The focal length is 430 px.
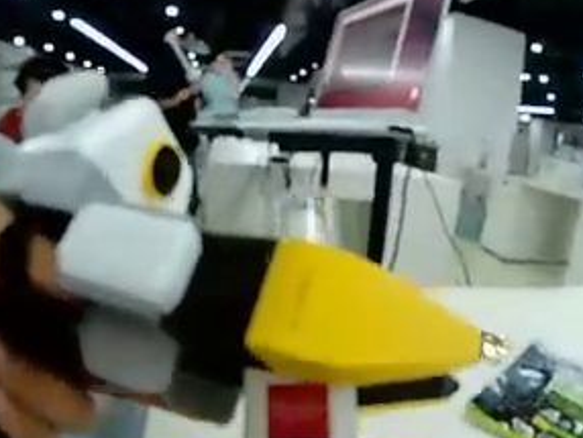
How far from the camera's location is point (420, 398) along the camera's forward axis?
0.119 metres

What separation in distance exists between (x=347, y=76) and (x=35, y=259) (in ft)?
2.274

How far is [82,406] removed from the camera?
0.398 feet

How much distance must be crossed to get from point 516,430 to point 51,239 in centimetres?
26.9

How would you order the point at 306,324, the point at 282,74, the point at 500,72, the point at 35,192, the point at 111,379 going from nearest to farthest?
the point at 306,324
the point at 111,379
the point at 35,192
the point at 500,72
the point at 282,74

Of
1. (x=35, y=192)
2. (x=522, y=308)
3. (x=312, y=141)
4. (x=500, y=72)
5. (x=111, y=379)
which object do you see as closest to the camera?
(x=111, y=379)

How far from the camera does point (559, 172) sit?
299.2 centimetres

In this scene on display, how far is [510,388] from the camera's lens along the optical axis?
264 mm

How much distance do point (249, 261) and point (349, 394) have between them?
40 millimetres

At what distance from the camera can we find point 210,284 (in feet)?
0.273

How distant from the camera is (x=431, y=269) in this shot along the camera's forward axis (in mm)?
2087

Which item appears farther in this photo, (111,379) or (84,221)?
(111,379)

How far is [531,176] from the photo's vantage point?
341.8 centimetres

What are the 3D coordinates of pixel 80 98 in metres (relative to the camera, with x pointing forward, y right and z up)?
(0.161, -0.089, 0.053)

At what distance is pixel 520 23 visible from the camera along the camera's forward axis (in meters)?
4.107

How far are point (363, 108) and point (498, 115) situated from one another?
165.46 inches

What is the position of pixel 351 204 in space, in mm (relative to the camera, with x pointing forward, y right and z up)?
(2020, 285, 70)

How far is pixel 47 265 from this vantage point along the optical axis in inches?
4.27

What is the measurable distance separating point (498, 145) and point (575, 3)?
5.917ft

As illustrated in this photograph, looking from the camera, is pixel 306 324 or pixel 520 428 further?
pixel 520 428

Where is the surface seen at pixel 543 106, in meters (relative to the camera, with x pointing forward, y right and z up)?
(4.789, 3.269, 1.553)

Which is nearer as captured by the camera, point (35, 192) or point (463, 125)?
point (35, 192)

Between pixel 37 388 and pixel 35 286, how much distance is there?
0.112ft
